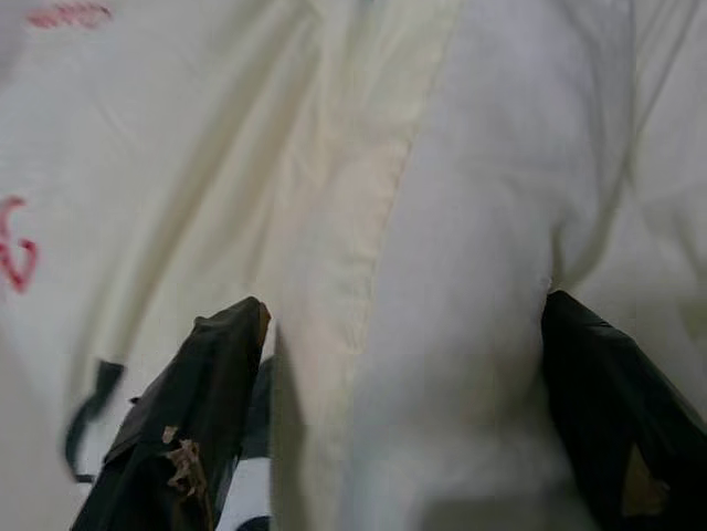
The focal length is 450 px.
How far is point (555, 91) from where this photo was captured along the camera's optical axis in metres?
0.104

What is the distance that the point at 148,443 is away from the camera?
65 mm

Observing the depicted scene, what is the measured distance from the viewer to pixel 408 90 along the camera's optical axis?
0.114m

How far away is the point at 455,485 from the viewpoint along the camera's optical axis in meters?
0.076

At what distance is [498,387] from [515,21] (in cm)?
8.3

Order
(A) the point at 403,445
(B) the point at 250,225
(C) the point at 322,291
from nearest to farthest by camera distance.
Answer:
(A) the point at 403,445 < (C) the point at 322,291 < (B) the point at 250,225

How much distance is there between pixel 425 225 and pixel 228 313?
0.142ft

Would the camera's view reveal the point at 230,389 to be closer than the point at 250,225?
Yes

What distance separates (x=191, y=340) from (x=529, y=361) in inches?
2.52

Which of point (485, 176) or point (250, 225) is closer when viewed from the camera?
point (485, 176)

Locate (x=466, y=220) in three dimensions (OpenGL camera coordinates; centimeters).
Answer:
(2.2, 0.8, -8.8)

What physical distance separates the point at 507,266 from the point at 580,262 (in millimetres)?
26

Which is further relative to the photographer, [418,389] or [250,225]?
[250,225]

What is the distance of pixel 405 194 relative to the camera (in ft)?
0.320

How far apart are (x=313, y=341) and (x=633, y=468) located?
2.31 inches

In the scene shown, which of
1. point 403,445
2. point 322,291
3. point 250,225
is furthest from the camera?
point 250,225

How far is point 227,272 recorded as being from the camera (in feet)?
0.508

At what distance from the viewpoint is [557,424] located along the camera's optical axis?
8.4cm

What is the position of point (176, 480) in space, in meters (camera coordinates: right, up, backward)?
(-0.026, -0.033, -0.066)

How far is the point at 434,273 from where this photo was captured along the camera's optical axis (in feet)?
0.278

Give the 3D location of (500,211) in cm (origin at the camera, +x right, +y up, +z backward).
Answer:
(2.9, 1.0, -9.0)

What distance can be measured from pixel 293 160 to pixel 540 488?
12.7cm

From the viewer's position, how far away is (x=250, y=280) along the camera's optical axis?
150 mm
